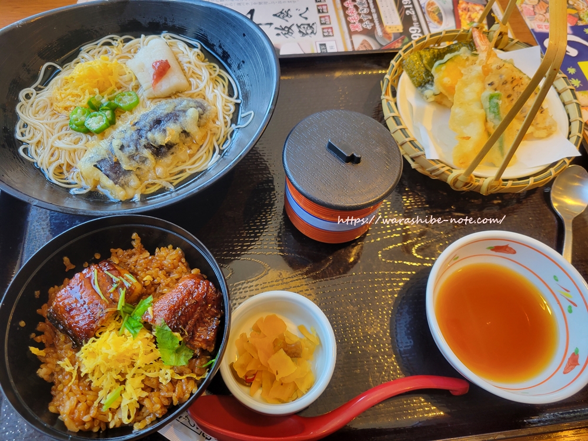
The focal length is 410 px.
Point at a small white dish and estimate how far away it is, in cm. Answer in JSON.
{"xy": [292, 319], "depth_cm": 30.7}
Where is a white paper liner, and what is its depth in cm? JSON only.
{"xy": [445, 141], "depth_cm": 37.4}
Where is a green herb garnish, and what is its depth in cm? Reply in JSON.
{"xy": [171, 347], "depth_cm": 24.7}
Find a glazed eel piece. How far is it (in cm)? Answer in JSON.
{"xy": [90, 300], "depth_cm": 25.5}
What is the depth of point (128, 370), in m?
0.24
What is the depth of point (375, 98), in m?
0.42
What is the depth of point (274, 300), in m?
0.30
